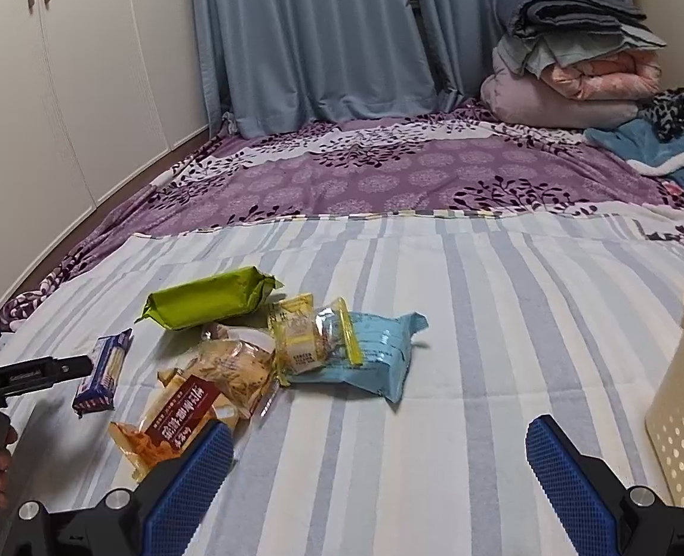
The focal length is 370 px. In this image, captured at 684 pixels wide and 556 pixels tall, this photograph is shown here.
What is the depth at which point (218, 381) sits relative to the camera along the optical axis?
263 mm

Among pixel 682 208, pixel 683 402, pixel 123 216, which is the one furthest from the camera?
pixel 123 216

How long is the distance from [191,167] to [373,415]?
1.279m

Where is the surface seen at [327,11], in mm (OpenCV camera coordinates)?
(-84, -1047, 1161)

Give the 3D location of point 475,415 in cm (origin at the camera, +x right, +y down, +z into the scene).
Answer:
(9.1, 9.4, 22.7)

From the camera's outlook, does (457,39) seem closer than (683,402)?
No

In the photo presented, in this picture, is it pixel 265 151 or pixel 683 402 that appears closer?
pixel 683 402

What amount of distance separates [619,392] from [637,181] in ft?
2.662

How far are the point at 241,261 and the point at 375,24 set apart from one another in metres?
1.185

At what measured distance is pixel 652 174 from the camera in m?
0.712

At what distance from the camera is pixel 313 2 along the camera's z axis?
1142 millimetres

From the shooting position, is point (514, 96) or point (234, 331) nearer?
point (234, 331)

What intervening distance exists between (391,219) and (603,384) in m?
0.491

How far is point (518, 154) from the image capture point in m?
0.892

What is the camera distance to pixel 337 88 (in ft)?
4.462

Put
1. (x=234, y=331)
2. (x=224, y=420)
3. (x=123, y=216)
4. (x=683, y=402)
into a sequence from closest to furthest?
(x=683, y=402) < (x=224, y=420) < (x=234, y=331) < (x=123, y=216)

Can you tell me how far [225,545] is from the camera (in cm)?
17.9

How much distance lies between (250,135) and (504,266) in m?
1.352

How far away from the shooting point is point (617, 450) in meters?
0.172

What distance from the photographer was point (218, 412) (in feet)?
0.787

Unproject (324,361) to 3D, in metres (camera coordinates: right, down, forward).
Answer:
(-0.013, 0.059, 0.258)

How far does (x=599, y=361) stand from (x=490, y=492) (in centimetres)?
14.6

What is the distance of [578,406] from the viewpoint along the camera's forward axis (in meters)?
0.209
